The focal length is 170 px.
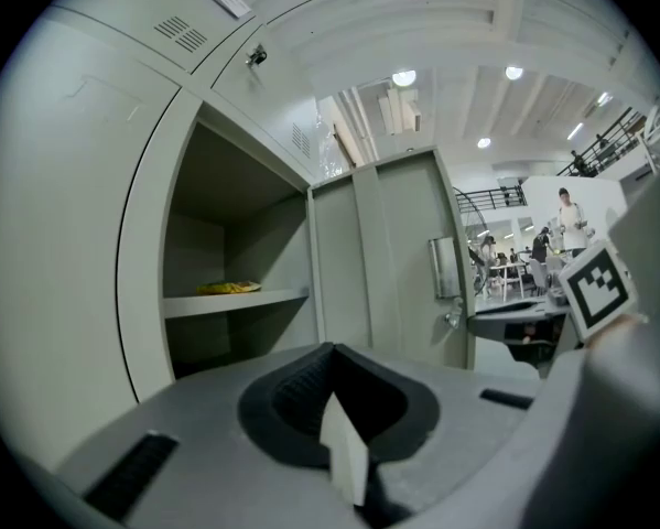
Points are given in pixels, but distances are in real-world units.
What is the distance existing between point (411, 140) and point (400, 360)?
596.3cm

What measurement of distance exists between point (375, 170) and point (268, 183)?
20.2 cm

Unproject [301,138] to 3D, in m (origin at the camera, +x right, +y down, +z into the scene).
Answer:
(-0.064, -0.273, 0.305)

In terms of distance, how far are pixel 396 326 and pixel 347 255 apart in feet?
0.48

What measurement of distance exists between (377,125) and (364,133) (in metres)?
0.50

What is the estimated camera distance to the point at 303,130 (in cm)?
31.8

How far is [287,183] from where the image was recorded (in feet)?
0.97

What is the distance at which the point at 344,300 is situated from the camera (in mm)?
288

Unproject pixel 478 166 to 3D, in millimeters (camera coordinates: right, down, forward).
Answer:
(4881, -3211, 3829)

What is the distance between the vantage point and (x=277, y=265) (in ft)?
1.34

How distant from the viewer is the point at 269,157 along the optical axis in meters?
0.22

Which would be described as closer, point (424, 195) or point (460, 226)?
point (460, 226)

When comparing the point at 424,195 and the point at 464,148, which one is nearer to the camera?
the point at 424,195

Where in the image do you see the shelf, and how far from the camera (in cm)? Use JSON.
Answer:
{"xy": [236, 301], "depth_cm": 20.6}

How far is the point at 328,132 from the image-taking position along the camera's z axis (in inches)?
27.94

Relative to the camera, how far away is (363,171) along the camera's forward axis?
280 millimetres

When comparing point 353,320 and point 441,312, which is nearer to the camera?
point 441,312

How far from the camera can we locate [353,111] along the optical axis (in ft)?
9.73
